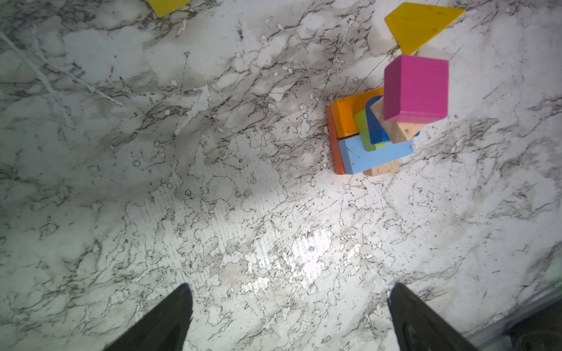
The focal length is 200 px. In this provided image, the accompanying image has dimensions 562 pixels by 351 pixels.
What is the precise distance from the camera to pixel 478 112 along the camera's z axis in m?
0.21

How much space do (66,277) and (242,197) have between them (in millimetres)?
155

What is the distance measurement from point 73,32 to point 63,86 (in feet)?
0.13

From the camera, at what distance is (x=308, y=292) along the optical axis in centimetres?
19.7

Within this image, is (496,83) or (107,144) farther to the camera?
(496,83)

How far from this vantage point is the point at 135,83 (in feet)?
0.57

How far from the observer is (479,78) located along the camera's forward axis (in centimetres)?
21.1

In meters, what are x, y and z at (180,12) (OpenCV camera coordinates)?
(-0.083, -0.127, 0.177)

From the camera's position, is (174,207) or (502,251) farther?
(502,251)

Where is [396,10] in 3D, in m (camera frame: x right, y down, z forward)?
(0.113, -0.150, 0.196)

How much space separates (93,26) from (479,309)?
45.9 cm

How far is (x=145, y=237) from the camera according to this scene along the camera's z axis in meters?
0.18

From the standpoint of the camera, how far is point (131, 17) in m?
0.17

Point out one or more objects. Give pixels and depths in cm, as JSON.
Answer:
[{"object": "tower", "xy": [375, 139], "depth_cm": 14.3}, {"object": "yellow wedge", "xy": [421, 24], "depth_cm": 17.3}, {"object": "magenta cube", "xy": [415, 88], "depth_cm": 10.6}]

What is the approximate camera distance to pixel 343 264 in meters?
0.20

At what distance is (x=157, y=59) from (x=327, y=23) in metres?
0.15

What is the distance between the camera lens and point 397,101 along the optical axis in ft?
0.35

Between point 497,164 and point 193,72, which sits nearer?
point 193,72
